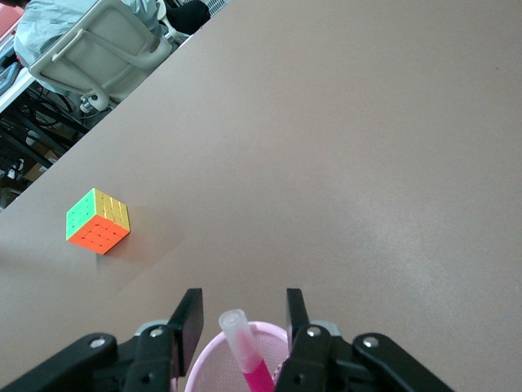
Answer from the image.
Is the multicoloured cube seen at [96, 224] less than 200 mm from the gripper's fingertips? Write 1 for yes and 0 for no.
0
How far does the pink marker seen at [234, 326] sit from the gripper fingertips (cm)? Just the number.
0.8
